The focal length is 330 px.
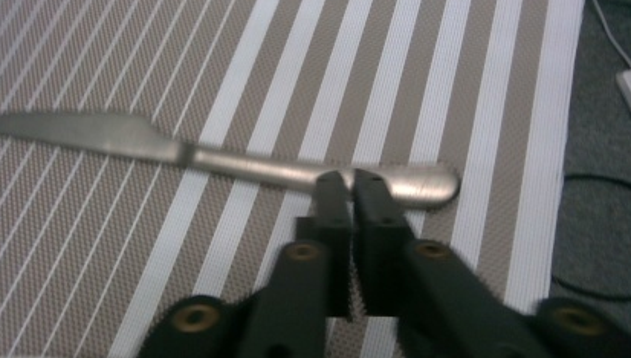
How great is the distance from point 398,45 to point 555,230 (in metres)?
0.103

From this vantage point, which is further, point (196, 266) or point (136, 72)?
point (136, 72)

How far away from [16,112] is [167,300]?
0.119 meters

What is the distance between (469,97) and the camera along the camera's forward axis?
0.481 feet

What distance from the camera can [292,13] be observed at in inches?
6.47

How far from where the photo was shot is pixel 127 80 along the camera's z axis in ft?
0.525

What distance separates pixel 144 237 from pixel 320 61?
0.361 ft

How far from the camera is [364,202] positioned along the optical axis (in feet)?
0.279

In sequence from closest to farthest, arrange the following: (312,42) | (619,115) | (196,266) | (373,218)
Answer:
(373,218)
(196,266)
(312,42)
(619,115)

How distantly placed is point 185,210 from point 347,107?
8.3 cm

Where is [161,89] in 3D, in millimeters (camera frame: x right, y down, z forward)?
(-73, -43, 157)

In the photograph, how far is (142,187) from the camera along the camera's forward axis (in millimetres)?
145

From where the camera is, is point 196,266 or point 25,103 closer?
point 196,266

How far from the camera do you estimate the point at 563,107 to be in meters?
0.143

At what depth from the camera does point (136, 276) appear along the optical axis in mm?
134

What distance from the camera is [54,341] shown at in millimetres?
129

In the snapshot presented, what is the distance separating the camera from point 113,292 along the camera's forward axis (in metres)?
0.133

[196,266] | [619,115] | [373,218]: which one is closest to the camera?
[373,218]

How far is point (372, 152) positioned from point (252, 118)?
5.5 centimetres

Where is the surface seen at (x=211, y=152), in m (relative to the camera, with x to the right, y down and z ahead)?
(-0.045, -0.012, 0.145)

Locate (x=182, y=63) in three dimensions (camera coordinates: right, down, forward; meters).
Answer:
(-0.065, -0.056, 0.161)

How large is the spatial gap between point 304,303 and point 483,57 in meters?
0.145
